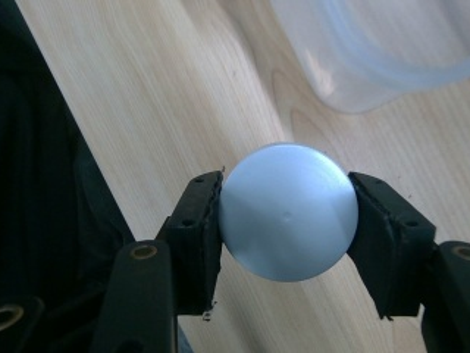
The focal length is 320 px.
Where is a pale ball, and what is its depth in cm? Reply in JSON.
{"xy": [288, 212], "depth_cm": 8.6}
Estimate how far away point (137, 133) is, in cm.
21.1
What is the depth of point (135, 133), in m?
0.211
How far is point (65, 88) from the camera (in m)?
0.213
